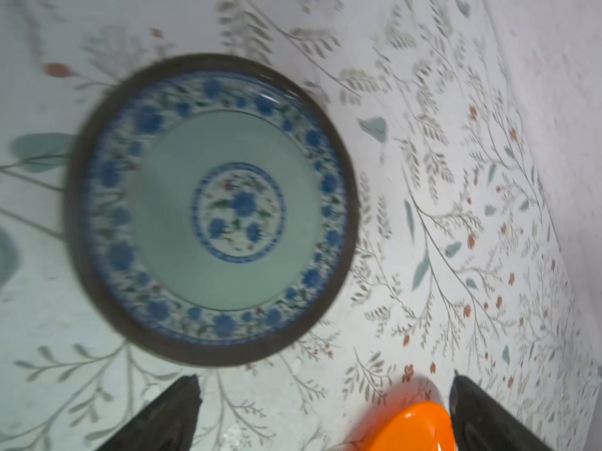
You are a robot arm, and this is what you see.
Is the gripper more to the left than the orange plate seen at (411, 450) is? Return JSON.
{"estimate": true}
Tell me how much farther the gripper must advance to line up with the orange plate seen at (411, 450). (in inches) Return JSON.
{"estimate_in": 3.2}
